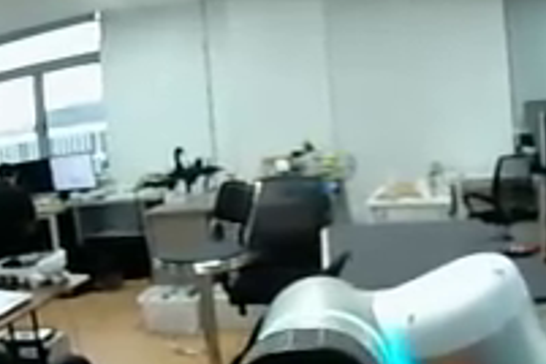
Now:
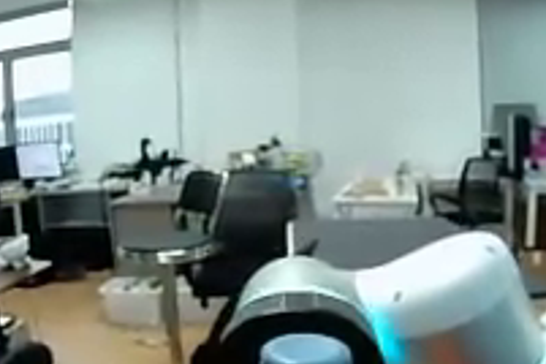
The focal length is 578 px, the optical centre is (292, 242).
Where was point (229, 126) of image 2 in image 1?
[261, 131]
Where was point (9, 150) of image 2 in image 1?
[43, 163]
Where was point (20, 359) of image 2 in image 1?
out of view
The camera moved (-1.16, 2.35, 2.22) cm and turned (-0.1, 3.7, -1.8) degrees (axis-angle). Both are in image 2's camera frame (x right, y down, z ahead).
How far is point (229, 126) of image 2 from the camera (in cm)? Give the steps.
Match in image 1: (261, 131)
Lens distortion: small
With the camera's turn undone = (261, 131) rotated by (0.1, -3.7, 1.8) degrees = (227, 128)
Shift in x = 227 - 229 = -2 px, too small to triangulate
Depth ≈ 482.0 cm
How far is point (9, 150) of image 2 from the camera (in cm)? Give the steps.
Match in image 1: (43, 163)
Lens distortion: too large to triangulate
Depth ≈ 500.8 cm
